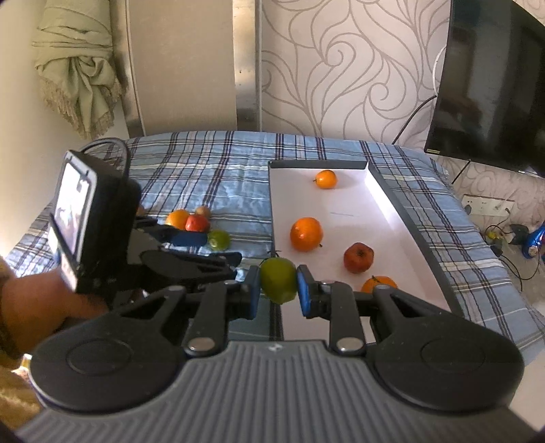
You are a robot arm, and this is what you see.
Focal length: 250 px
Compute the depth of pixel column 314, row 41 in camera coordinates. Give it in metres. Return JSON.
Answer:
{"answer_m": 0.516}
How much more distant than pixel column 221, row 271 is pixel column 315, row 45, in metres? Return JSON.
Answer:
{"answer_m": 0.320}
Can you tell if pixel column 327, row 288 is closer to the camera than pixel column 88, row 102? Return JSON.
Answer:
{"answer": true}
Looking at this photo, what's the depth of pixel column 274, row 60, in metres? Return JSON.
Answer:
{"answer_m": 0.555}
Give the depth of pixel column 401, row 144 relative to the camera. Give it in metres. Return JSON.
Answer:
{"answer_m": 0.666}
